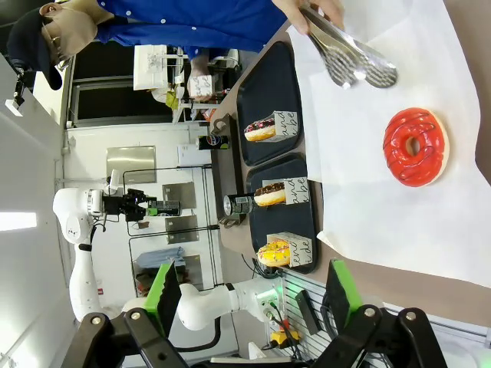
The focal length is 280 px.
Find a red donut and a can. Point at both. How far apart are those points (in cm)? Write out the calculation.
Red donut: at (415, 126), depth ~ 27.4 cm
Can: at (235, 203), depth ~ 71.2 cm
Gap in the image plane ~ 24.7 cm
Depth gap = 71.2 - 27.4 = 43.8 cm
Distance = sqrt(gap in the image plane**2 + depth gap**2) = sqrt(24.7**2 + 43.8**2) = 50.3 cm
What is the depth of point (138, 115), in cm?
440.2
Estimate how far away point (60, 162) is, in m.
3.644
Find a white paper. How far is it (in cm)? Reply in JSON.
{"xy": [430, 229], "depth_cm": 29.7}
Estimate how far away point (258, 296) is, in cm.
101.2
